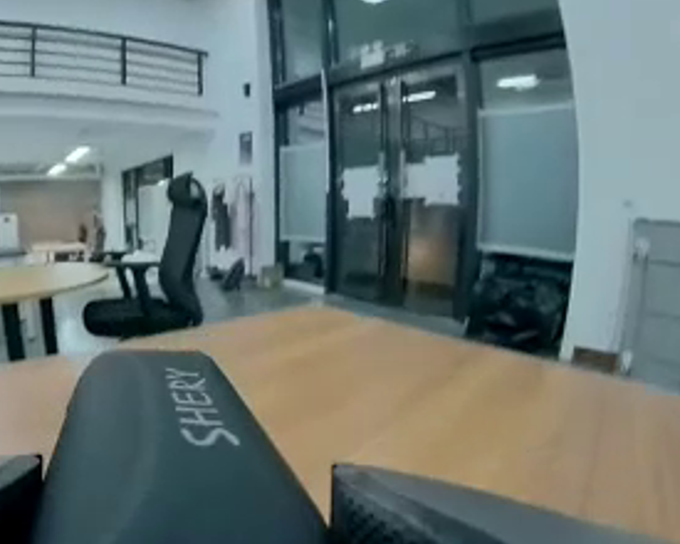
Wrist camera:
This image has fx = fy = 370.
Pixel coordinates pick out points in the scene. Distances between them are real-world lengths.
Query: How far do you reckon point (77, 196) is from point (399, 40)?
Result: Roughly 5.07 m.
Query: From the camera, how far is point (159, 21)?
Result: Roughly 4.17 m.
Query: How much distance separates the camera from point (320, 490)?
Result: Roughly 0.30 m.
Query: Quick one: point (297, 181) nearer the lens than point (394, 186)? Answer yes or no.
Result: No.
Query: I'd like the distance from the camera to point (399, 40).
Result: Roughly 3.61 m.
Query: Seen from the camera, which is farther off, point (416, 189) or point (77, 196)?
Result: Point (77, 196).
